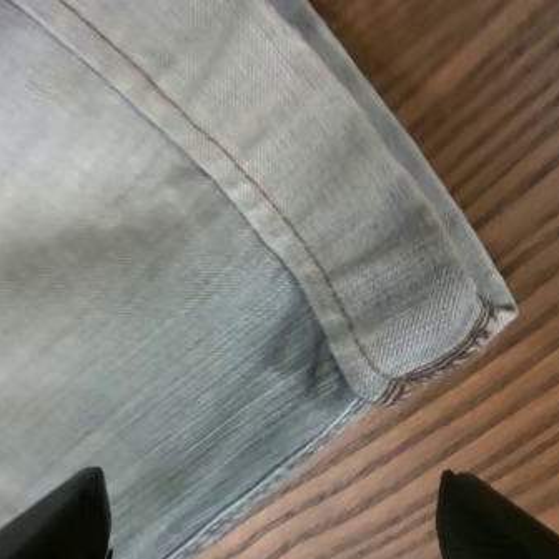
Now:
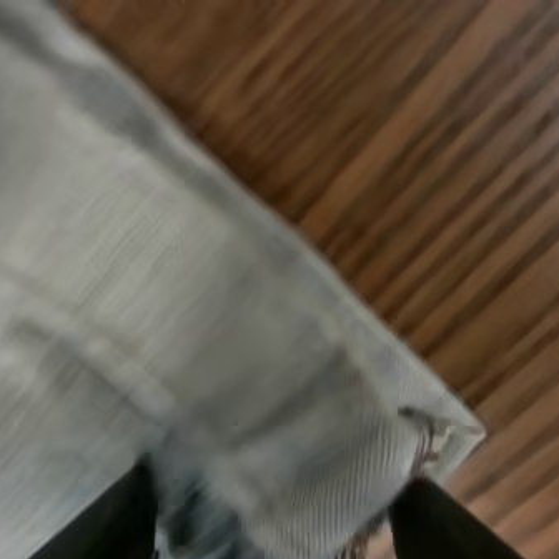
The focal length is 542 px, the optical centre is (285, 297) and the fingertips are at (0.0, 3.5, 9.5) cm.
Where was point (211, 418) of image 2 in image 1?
[319, 253]
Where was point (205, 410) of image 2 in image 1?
[315, 246]
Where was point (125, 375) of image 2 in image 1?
[259, 213]
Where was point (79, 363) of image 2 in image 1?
[226, 200]
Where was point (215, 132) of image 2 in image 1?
[349, 34]
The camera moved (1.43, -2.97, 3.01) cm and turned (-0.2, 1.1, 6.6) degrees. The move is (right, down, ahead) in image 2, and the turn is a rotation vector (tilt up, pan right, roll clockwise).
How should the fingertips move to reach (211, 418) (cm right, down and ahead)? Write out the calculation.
Match in image 1: (319, 253)
Lens distortion: small
With the camera's turn undone = (319, 253) rotated by (0.2, -1.1, -6.6) degrees = (303, 248)
Disparity in y = 248 - 418 = -170 px
Pixels from centre = 248 - 297 = -49 px
Depth = (focal length × move down - pixels from centre × move ahead) / disparity = (542 × (-2.97) - (-49) × 3.01) / (-170) = (-1609.74 - (-147.49)) / (-170) = -1462.25 / (-170) = 8.6 cm
Right of the camera = (x - centre x) × depth / focal length = (211 - 285) × 8.6 / 542 = -1.2 cm
Down from the camera = (y - centre y) × depth / focal length = (418 - 297) × 8.6 / 542 = 1.9 cm
From the fingertips = (right, down, depth) - fingertips = (-1.2, 1.9, 8.6) - (0.0, 3.5, 9.5) = (-1.2, -1.6, -0.9) cm
Would the fingertips close on that exact spot? maybe
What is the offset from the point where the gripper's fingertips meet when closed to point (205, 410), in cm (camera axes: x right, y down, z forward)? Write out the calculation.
Match in image 1: (315, 246)
Lens distortion: small
With the camera's turn undone = (315, 246) rotated by (0.2, -1.1, -6.6) degrees = (298, 242)
Disparity in y = 242 - 410 = -168 px
Pixels from centre = 242 - 297 = -55 px
Depth = (focal length × move down - pixels from centre × move ahead) / disparity = (542 × (-2.97) - (-55) × 3.01) / (-168) = (-1609.74 - (-165.55)) / (-168) = -1444.19 / (-168) = 8.6 cm
Right of the camera = (x - centre x) × depth / focal length = (205 - 285) × 8.6 / 542 = -1.3 cm
Down from the camera = (y - centre y) × depth / focal length = (410 - 297) × 8.6 / 542 = 1.8 cm
From the fingertips = (right, down, depth) - fingertips = (-1.3, 1.8, 8.6) - (0.0, 3.5, 9.5) = (-1.3, -1.7, -0.9) cm
Would the fingertips close on that exact spot? no
